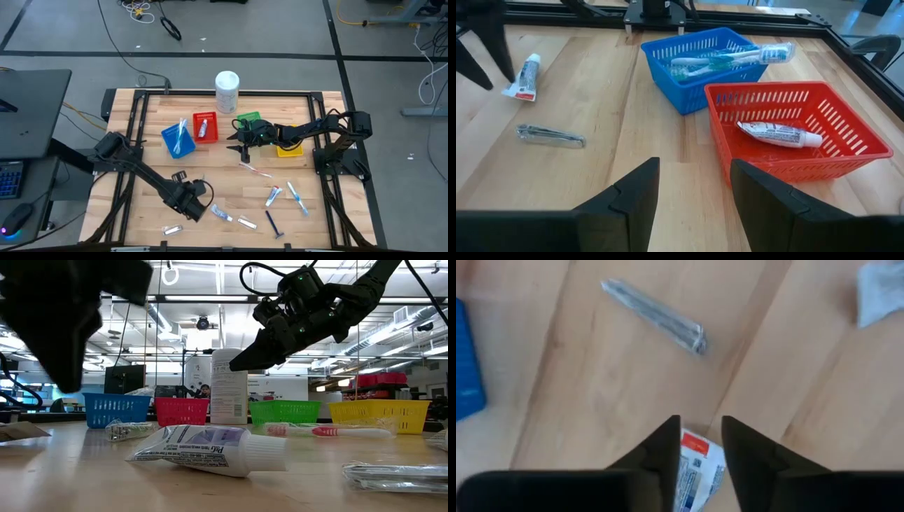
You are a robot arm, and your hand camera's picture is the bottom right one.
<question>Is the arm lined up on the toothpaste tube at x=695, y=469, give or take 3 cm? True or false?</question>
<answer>False</answer>
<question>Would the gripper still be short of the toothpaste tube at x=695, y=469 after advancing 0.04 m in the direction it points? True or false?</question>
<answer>False</answer>
